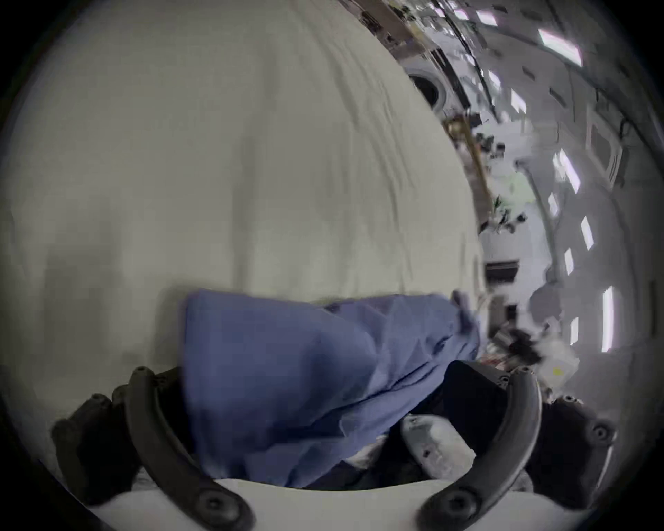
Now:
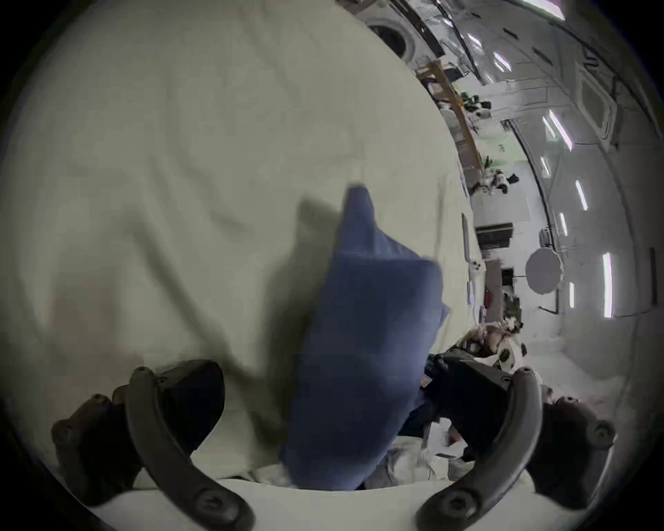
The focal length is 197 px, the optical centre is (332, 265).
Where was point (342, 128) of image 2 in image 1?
[420, 214]
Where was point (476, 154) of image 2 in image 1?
[488, 194]
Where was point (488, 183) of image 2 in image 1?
[496, 221]
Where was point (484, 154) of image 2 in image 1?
[495, 193]
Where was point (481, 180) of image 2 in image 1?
[491, 218]
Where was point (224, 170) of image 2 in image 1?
[397, 243]
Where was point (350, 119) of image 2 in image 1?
[422, 206]
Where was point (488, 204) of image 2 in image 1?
[495, 243]
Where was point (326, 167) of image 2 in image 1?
[417, 239]
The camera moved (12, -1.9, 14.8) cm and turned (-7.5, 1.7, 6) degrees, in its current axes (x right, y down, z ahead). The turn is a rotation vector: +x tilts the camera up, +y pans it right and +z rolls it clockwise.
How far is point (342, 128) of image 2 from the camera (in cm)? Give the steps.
Same point in image 1: (420, 214)
Lens distortion: too large to triangulate
Estimated depth ≈ 14.7 cm
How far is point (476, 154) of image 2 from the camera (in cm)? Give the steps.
Same point in image 1: (488, 194)
Lens distortion: too large to triangulate
Estimated depth ≈ 155.6 cm
